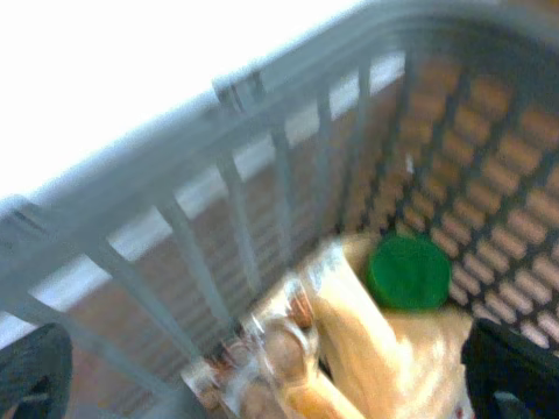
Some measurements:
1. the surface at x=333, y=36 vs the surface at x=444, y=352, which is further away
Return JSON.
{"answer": "surface at x=444, y=352"}
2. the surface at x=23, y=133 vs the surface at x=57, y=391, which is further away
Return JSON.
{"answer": "surface at x=23, y=133"}
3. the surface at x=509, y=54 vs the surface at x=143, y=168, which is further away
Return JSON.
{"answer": "surface at x=509, y=54"}
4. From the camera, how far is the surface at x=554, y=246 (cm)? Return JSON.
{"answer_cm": 28}
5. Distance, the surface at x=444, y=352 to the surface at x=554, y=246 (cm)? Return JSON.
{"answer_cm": 12}
